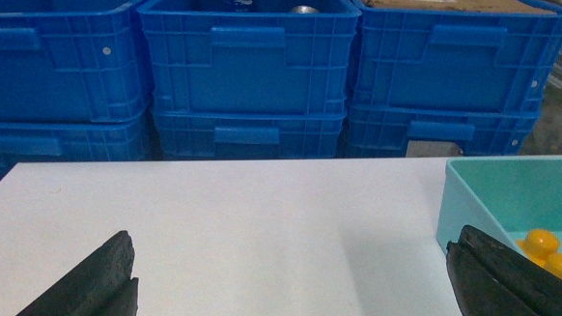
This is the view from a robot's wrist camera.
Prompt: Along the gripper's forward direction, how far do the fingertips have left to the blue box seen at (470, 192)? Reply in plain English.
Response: 0.213 m in the pointing direction.

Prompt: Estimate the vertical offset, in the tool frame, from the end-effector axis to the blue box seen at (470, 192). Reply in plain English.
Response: Shift 0.149 m down.

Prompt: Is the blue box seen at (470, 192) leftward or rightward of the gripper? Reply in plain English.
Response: Right.

